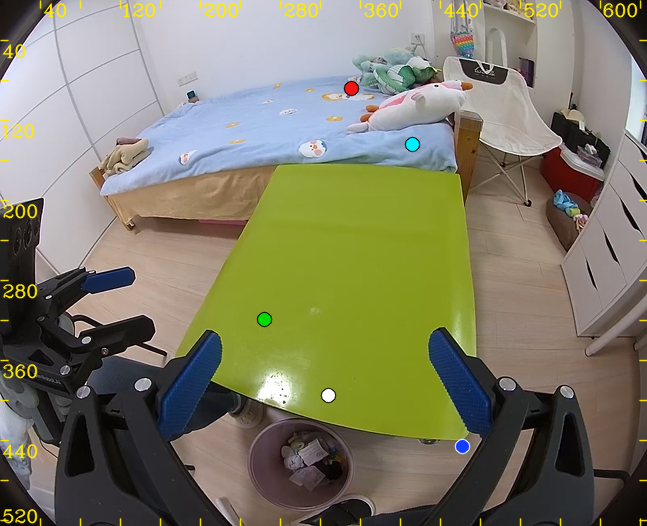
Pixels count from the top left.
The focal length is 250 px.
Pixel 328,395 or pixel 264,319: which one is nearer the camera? Pixel 328,395, by the look of it.
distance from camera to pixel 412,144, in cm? It's roughly 58.2 cm from the lens.
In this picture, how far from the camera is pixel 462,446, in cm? It's roughly 45.6 cm from the lens.
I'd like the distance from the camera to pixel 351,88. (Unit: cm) I'd estimate 117.1 cm.
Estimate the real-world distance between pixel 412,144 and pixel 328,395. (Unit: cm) Roughly 61.4 cm in a straight line.
